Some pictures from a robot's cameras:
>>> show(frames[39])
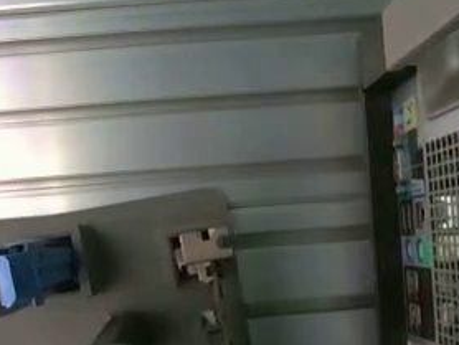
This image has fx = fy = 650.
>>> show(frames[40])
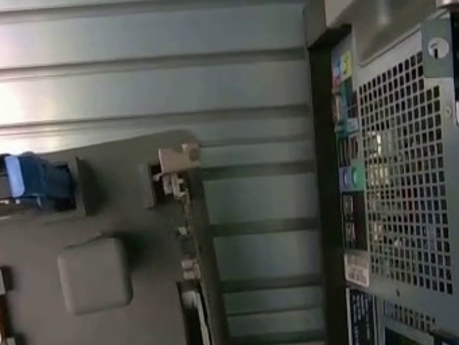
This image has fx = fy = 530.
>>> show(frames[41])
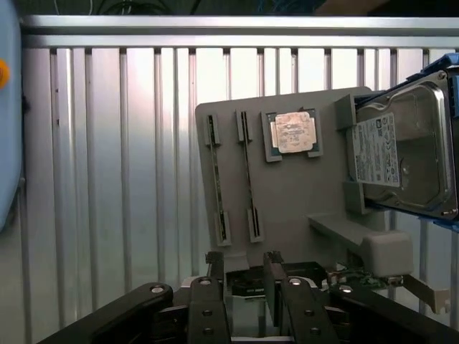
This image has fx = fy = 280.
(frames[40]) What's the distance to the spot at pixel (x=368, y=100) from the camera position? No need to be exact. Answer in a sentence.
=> The distance from the camera to the spot at pixel (x=368, y=100) is 32 cm.
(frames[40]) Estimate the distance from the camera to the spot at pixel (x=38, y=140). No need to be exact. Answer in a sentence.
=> From the lens, the spot at pixel (x=38, y=140) is about 36 cm away.
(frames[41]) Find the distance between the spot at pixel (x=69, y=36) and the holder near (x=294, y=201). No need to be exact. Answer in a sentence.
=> The estimated distance from the holder near (x=294, y=201) to the spot at pixel (x=69, y=36) is 32 cm.
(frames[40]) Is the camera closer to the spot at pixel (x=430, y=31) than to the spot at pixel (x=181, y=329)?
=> yes
